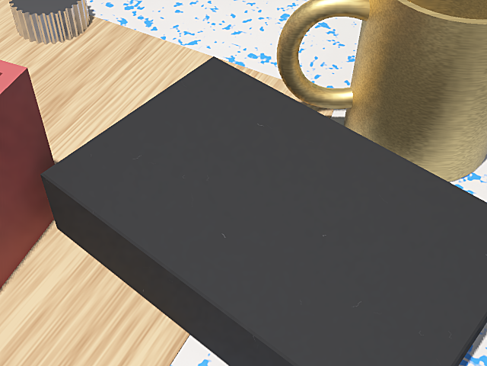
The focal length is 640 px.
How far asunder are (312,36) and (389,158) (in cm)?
14.3

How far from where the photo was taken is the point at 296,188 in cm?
24.7

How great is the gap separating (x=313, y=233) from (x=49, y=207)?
116mm

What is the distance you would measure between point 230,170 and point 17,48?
0.589 ft

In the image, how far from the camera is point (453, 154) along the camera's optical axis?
0.285m

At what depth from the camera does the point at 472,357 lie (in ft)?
0.787

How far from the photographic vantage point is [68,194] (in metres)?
0.243

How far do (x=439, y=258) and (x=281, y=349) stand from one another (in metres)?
0.067

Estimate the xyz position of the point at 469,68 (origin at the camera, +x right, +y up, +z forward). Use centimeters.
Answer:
(8.8, 4.5, 25.0)

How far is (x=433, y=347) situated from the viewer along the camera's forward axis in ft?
0.664

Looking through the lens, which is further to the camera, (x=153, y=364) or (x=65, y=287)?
(x=65, y=287)

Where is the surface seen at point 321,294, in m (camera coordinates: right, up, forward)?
(0.026, -0.037, 0.215)

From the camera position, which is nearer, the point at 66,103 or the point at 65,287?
the point at 65,287

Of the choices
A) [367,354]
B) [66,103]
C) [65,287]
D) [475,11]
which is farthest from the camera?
[66,103]

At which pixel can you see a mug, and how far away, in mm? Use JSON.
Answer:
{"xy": [405, 78], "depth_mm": 262}

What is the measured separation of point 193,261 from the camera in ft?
0.731

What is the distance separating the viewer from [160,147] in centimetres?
26.1

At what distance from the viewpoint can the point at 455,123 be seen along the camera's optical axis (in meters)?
0.271
